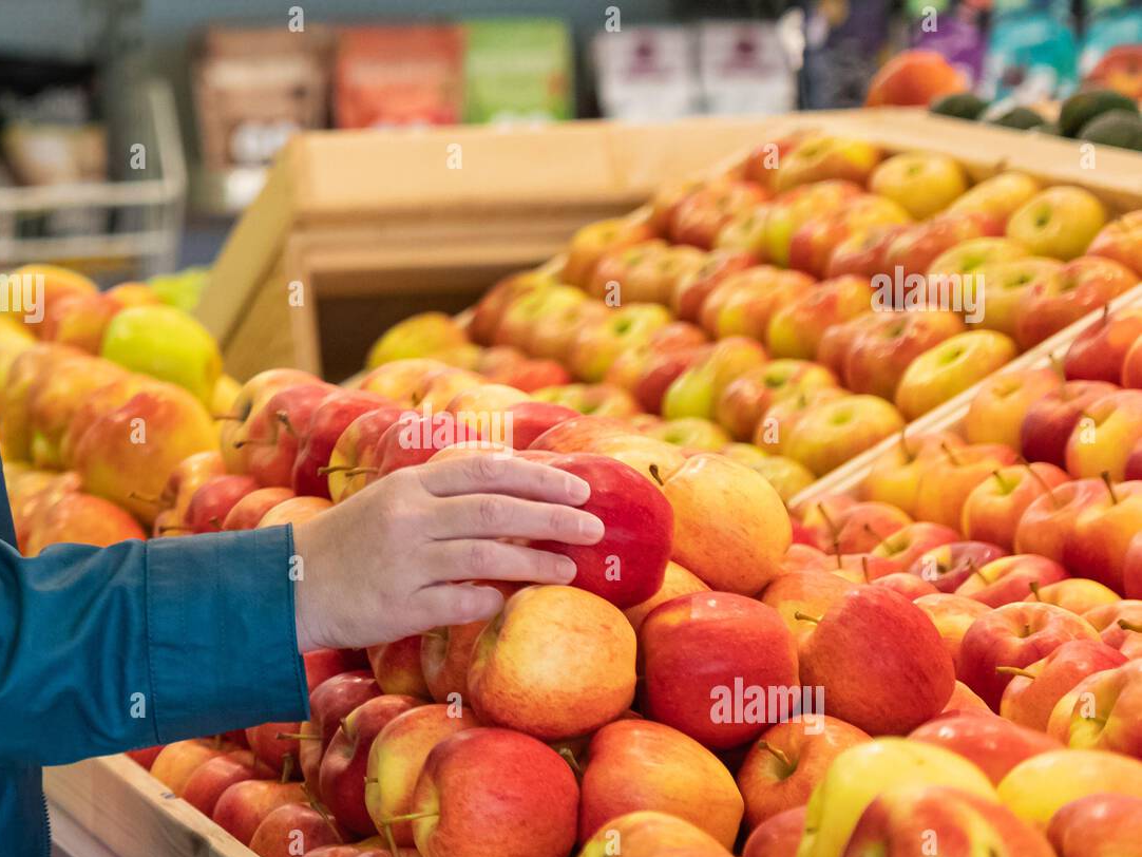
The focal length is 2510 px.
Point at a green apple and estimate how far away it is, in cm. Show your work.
Position in the image: (164, 347)
Endpoints: (109, 321), (221, 374)
Size in pixels = √((221 − 109)² + (374 − 321)²) = 124 px
True size ≈ 8.1 cm
Distance from the camera = focal length × true size ÷ size in pixels = 2510 × 8.1 ÷ 124 = 164.0 cm
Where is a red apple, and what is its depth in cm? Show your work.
Position in the image: (948, 834)
Endpoints: (854, 829), (1049, 842)
Size in pixels = √((1049 − 854)² + (842 − 829)²) = 195 px
True size ≈ 7.8 cm
Distance from the camera = focal length × true size ÷ size in pixels = 2510 × 7.8 ÷ 195 = 100.4 cm
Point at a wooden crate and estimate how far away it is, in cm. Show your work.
Position in the image: (426, 224)
Endpoints: (200, 310), (776, 120)
Size in pixels = √((776 − 200)² + (310 − 120)²) = 607 px
True size ≈ 47.5 cm
Distance from the camera = focal length × true size ÷ size in pixels = 2510 × 47.5 ÷ 607 = 196.4 cm
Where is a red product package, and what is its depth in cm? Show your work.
Position in the image: (399, 77)
Endpoints: (334, 83), (460, 69)
Size in pixels = √((460 − 334)² + (83 − 69)²) = 127 px
True size ≈ 14.1 cm
Distance from the camera = focal length × true size ÷ size in pixels = 2510 × 14.1 ÷ 127 = 278.7 cm
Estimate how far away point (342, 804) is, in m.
1.182
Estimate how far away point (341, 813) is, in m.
1.185
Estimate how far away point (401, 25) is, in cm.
282.1
